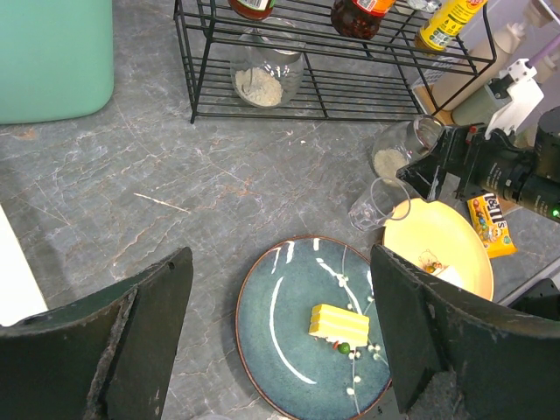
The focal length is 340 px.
> The small yellow bottle at (450, 19) or the round teal glazed plate at (311, 382) — which is the hand nearer to?
The round teal glazed plate
